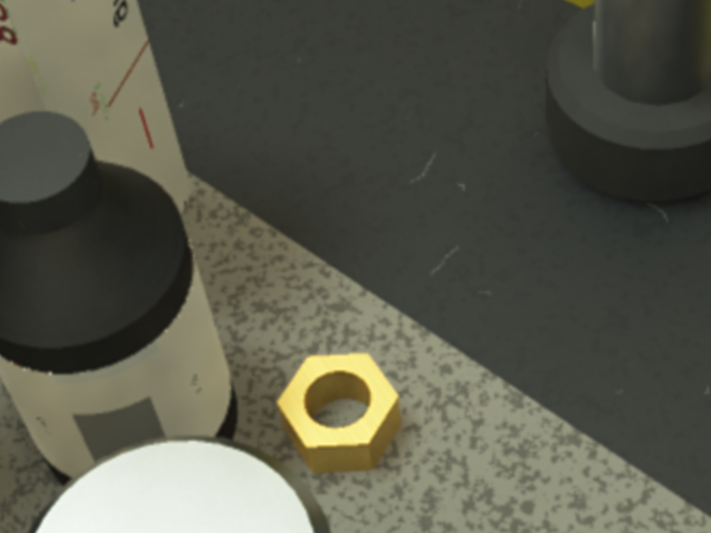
What's the distance to the nut at [326, 388] from the camera position? Answer: 502 mm
Which of the two, the surface at [106, 146] or the bottle at [88, 298], is further from the camera? Answer: the surface at [106, 146]
Tell me how far into the scene the surface at [527, 215] sits, measured from the camera. Answer: 546 mm
Is the surface at [598, 127] in excess of 400 mm from the lens? Answer: yes
Depth reading at the surface at [16, 270]? Answer: 416 mm
The surface at [163, 37] or the surface at [97, 16]: which one is nearer the camera? Answer: the surface at [97, 16]
Quick one: depth of the surface at [213, 123]? Answer: 585 mm
From the nut at [326, 388], how far is the bottle at [88, 298]? Answer: 107 mm
